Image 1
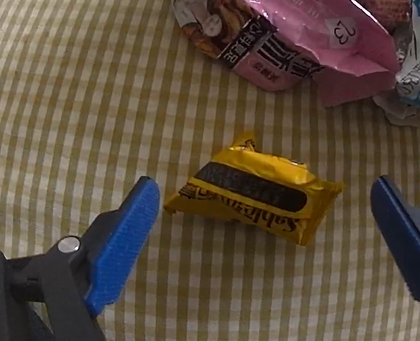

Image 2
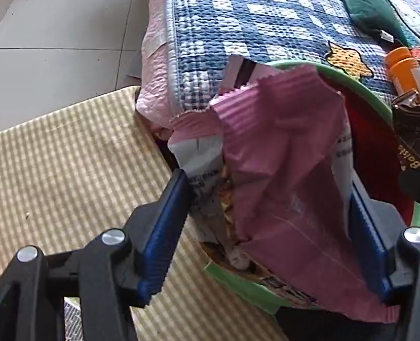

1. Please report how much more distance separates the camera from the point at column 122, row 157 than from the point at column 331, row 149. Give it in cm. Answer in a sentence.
The offset in depth of the point at column 122, row 157 relative to the point at column 331, row 149 is 27.9 centimeters.
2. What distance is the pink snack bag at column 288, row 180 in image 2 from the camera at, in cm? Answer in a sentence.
The distance between the lens and the pink snack bag at column 288, row 180 in image 2 is 9.1 centimeters.
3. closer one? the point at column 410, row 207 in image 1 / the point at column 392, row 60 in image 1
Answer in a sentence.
The nearer to the camera, of the point at column 410, row 207 in image 1 and the point at column 392, row 60 in image 1, is the point at column 410, row 207 in image 1.
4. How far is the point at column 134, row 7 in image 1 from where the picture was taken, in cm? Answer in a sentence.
Seen from the camera, the point at column 134, row 7 in image 1 lies at a depth of 16.2 centimeters.
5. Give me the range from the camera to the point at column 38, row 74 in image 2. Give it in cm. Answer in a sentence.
In camera coordinates, the point at column 38, row 74 in image 2 has a depth of 94.0 centimeters.
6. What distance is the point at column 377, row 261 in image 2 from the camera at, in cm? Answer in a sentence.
The distance between the camera and the point at column 377, row 261 in image 2 comes out to 7.1 centimeters.
